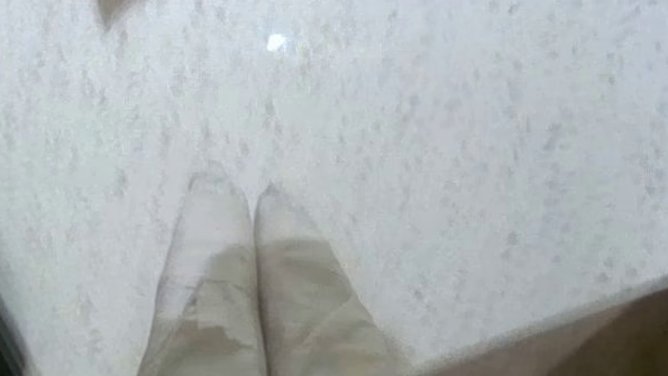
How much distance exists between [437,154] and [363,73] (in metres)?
0.033

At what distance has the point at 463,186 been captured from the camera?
0.770ft

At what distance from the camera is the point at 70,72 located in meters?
0.224

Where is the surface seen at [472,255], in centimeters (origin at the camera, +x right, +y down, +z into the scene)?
(4.1, 2.2, 23.7)

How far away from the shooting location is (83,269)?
0.233 m

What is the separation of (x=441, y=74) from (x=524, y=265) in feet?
0.210

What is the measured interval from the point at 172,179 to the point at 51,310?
63 millimetres

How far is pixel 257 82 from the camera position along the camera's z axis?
0.228 meters

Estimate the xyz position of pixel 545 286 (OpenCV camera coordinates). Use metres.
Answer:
(0.063, 0.031, 0.240)

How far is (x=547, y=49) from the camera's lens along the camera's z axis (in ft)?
0.756

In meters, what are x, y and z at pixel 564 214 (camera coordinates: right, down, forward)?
(0.067, 0.009, 0.237)

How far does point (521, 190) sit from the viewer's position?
0.235 m

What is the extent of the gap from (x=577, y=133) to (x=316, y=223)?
0.264 ft

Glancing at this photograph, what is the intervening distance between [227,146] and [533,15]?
0.096 metres

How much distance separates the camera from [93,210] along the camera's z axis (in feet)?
0.757

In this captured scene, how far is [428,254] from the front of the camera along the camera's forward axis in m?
0.237

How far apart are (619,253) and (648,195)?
0.019 meters

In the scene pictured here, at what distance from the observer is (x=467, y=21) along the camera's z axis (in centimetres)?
22.8
